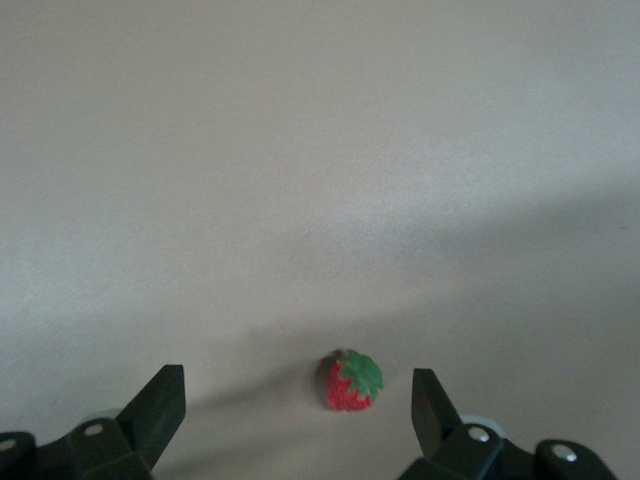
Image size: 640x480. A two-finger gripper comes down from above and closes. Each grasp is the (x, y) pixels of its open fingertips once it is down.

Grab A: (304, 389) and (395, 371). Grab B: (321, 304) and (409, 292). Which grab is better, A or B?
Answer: A

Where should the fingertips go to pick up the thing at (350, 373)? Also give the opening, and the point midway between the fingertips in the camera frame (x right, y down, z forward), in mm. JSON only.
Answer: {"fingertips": [[315, 417], [381, 344]], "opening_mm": 56, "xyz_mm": [15, 79, 225]}

